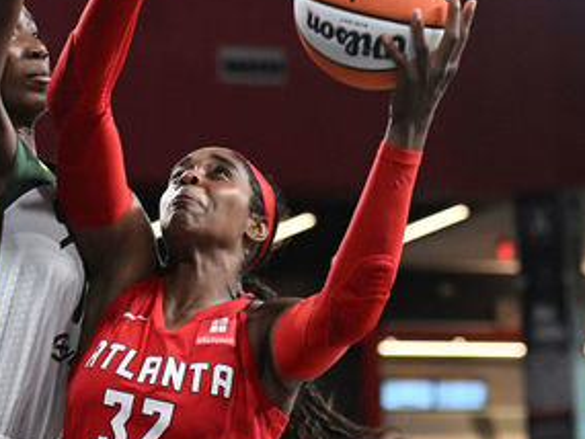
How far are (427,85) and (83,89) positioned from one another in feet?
2.53

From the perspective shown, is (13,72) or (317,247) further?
(317,247)

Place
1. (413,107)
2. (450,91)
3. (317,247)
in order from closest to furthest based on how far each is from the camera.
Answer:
1. (413,107)
2. (450,91)
3. (317,247)

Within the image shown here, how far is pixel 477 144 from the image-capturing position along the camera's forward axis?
2161 centimetres

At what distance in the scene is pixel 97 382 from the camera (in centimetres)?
404

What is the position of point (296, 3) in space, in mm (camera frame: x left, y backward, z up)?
(-9, -4512, 522)

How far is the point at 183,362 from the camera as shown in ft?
13.4

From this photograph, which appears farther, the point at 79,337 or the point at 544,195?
the point at 544,195

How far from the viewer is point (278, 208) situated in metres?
4.64

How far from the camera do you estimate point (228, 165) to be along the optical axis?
4.42 meters

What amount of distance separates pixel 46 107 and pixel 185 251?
473mm

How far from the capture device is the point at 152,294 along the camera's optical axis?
14.0 ft

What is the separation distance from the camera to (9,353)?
154 inches

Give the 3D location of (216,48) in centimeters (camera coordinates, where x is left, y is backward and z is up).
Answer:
(85, -2091, 192)

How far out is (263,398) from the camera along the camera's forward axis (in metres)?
4.14

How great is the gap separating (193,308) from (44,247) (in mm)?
412

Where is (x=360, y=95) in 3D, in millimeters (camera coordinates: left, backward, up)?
(-759, -21135, 1399)

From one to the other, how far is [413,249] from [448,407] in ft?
13.6

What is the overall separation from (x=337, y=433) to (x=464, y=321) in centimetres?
2410

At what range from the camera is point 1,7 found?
3628 millimetres

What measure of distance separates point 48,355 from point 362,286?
0.70 metres

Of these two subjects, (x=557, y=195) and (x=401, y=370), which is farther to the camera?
(x=401, y=370)

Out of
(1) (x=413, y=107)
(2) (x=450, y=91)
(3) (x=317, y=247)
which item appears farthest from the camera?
(3) (x=317, y=247)
